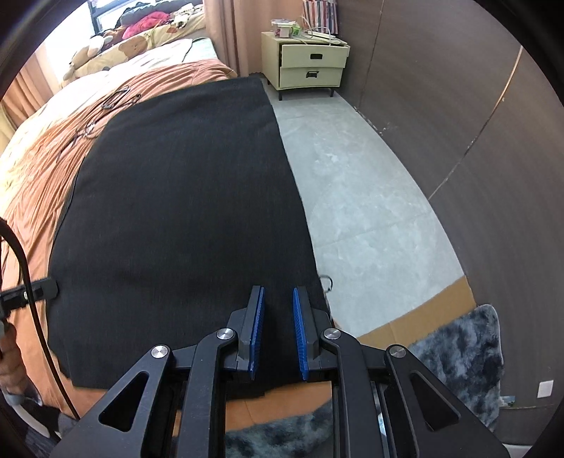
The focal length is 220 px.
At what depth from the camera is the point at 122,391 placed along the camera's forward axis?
0.04 metres
